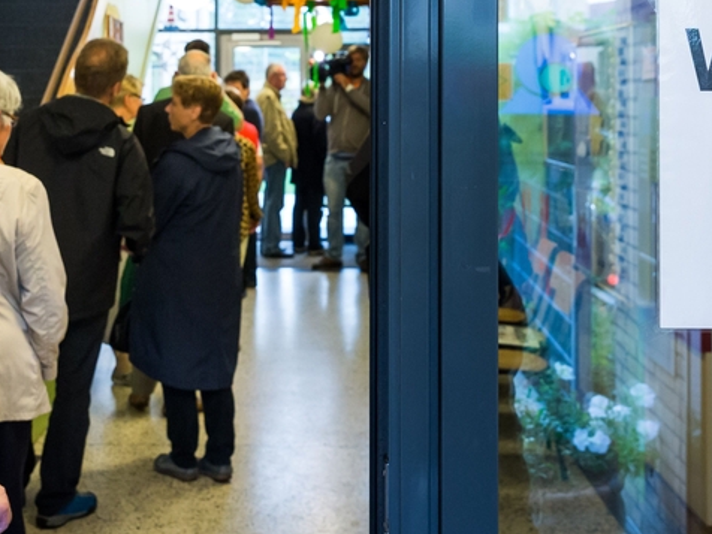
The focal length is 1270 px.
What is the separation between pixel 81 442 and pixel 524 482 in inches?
122

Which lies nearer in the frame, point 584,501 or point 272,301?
point 584,501

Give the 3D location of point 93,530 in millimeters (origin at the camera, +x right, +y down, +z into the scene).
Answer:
(-870, 871, 4179)

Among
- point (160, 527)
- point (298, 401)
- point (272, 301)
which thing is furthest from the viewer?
point (272, 301)

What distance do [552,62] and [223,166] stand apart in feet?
10.9

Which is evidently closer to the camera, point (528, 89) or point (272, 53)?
point (528, 89)

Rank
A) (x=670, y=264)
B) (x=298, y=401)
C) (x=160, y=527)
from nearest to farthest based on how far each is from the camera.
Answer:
1. (x=670, y=264)
2. (x=160, y=527)
3. (x=298, y=401)

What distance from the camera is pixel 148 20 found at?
10815 mm

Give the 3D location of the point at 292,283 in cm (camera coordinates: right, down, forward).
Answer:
(-51, 13, 1013)

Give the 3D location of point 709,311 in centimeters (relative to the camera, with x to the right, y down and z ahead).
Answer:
(33, 4, 121)

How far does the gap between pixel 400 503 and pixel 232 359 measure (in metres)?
3.32

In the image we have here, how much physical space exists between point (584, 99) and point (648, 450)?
14.1 inches

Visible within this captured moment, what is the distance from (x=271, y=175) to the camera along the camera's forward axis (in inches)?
424

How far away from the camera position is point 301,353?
7.22 metres

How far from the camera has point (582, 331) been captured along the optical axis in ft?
4.20

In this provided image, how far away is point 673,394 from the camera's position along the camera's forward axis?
126cm

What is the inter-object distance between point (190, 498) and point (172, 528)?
33cm

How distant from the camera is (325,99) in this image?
34.4 feet

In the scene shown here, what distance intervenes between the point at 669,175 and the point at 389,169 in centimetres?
26

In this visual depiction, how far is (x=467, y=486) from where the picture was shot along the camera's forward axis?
4.12 feet

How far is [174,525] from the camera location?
167 inches

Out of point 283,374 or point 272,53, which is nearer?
point 283,374

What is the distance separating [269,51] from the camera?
16079 millimetres
